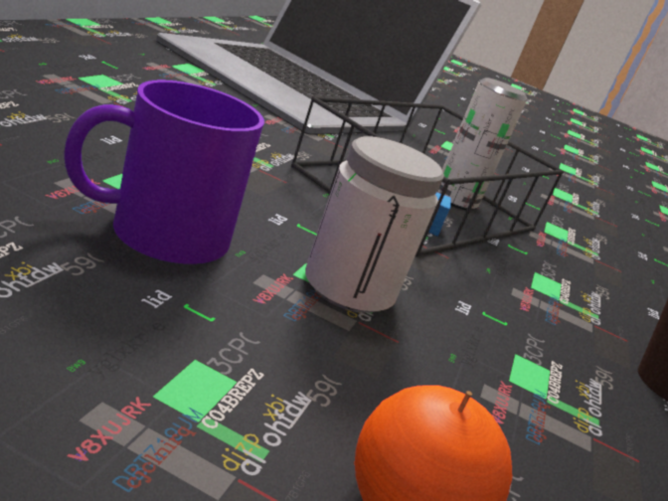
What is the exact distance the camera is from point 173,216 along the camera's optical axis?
0.418 m

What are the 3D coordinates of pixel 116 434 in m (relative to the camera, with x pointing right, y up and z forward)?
(-0.098, -0.083, 0.296)

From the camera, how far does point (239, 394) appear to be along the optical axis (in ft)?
1.128

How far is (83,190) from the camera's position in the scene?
0.425 metres

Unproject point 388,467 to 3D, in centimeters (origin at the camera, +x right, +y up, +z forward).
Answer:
(2.2, -9.0, 26.8)

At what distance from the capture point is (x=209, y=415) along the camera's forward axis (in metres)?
0.324

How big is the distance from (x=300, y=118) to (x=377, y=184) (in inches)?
15.08

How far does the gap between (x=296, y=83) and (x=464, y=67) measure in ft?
2.893

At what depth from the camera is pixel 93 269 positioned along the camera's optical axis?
0.400m

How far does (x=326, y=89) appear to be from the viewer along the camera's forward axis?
36.42 inches

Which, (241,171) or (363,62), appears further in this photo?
(363,62)

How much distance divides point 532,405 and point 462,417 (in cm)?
16.3

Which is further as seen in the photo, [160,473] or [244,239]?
[244,239]

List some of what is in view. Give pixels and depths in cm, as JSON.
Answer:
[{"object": "mug", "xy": [175, 169], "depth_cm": 40.4}, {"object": "can", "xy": [482, 139], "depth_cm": 66.6}, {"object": "laptop", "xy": [339, 59], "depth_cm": 98.0}]

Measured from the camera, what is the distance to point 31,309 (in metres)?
0.352

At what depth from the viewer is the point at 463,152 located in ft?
2.228

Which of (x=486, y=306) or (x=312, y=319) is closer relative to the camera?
(x=312, y=319)

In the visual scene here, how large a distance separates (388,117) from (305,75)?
151mm
